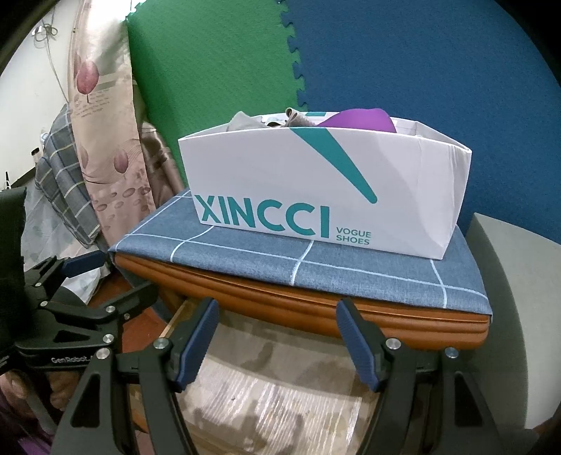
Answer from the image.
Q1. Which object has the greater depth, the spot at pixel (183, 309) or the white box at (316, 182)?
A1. spot at pixel (183, 309)

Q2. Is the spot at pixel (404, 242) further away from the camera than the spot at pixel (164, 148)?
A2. no

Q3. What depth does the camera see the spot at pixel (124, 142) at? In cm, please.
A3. 52.8

